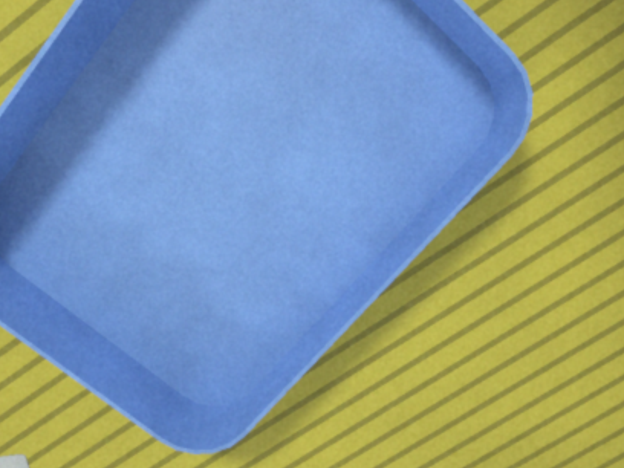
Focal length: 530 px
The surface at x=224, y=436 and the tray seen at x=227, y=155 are 15.5 cm apart.
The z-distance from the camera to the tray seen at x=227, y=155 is 29.2 cm.
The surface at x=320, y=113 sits 28.7 cm from the camera.
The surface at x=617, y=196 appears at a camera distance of 29.9 cm.
